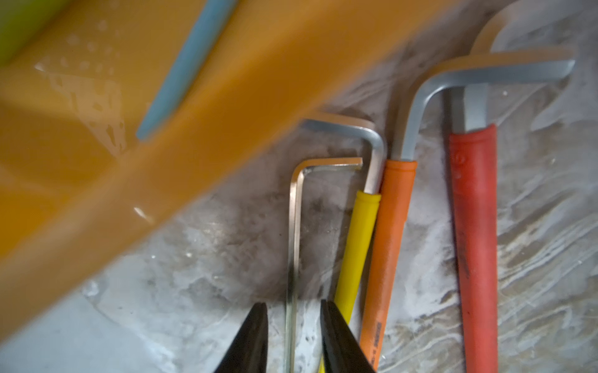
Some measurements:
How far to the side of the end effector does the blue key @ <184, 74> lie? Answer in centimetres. left by 3.7cm
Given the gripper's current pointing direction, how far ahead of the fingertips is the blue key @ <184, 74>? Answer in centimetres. 1.6cm
